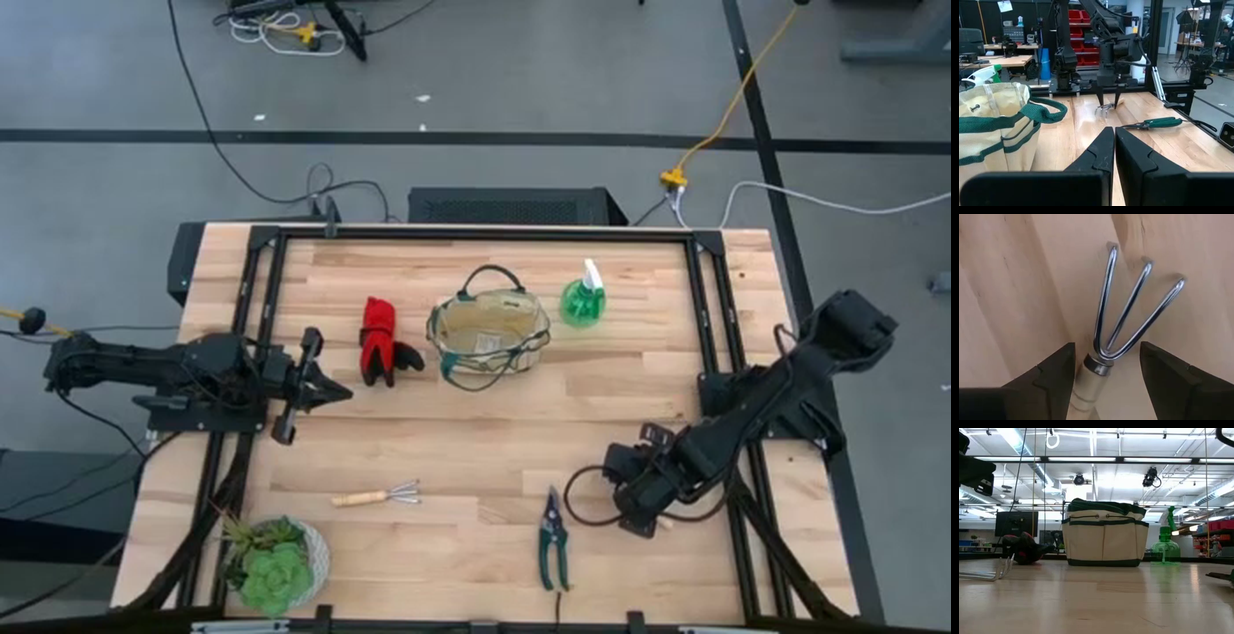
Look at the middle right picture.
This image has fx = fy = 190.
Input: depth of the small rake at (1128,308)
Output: 10.9 centimetres
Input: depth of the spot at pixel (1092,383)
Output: 10.8 centimetres
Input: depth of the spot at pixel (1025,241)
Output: 10.4 centimetres
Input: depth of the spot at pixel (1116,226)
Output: 10.2 centimetres
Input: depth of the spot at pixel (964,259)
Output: 10.7 centimetres
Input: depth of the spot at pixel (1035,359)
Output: 11.6 centimetres
